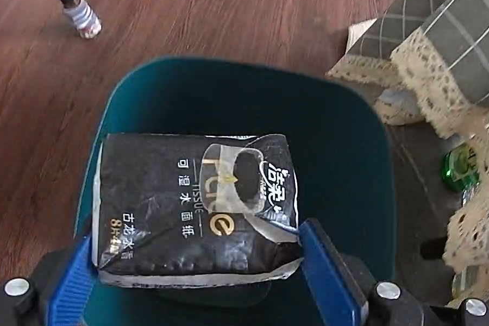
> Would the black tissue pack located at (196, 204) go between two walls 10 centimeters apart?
yes
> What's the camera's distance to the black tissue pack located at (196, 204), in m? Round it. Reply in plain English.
The camera sees the black tissue pack located at (196, 204) at a depth of 0.11 meters.
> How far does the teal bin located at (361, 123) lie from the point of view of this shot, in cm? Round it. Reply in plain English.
In this image, the depth of the teal bin located at (361, 123) is roughly 26 centimeters.
